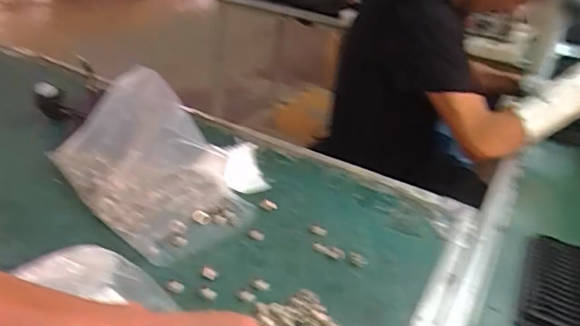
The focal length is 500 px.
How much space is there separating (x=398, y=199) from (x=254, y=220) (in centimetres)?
22.8

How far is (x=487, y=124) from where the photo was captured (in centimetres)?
91.7

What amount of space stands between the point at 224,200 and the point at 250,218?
4.4 centimetres

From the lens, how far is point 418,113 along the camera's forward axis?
60.22 inches

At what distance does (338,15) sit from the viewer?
1.755 metres

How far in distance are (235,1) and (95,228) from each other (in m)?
1.582

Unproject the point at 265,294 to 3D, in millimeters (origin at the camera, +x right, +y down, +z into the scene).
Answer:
(-26, 139, 527)

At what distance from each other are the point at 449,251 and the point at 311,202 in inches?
7.68

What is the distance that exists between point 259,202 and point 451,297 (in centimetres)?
26.9

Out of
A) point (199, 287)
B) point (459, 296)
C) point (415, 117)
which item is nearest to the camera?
point (199, 287)

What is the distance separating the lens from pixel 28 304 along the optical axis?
350mm

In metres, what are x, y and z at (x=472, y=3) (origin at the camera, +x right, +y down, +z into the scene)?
(0.369, -0.322, 1.009)

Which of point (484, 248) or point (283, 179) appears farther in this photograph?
point (283, 179)

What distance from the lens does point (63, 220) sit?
60.9cm

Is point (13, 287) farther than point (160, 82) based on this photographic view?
No

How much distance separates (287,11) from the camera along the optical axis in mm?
1838

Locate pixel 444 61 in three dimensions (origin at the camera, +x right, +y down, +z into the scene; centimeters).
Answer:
(39.4, -26.0, 127.6)

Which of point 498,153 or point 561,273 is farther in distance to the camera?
point 498,153

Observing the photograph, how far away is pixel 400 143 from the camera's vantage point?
1593 millimetres

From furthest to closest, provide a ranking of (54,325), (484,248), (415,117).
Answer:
(415,117) > (484,248) > (54,325)

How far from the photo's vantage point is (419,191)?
0.762 meters

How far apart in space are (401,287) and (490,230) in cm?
20.9

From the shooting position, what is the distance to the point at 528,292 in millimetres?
598
